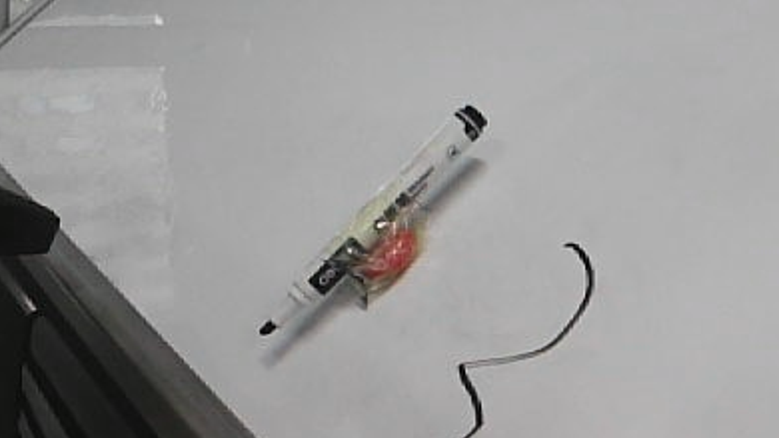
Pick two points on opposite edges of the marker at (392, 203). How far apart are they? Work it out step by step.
Actual size ≈ 13.5 cm
Edge pixels: (264, 334), (480, 114)
Size in pixels = sqrt((480 - 264)^2 + (334 - 114)^2) = 308 px
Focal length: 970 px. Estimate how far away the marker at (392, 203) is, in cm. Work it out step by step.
Distance from the camera = focal length * actual size / size in pixels = 970 * 13.5 / 308 = 42.5 cm
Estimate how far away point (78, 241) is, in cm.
59.2
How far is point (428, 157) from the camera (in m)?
0.43
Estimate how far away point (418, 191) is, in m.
0.43
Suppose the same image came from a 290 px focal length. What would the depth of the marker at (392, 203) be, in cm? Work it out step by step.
Distance from the camera = focal length * actual size / size in pixels = 290 * 13.5 / 308 = 12.7 cm
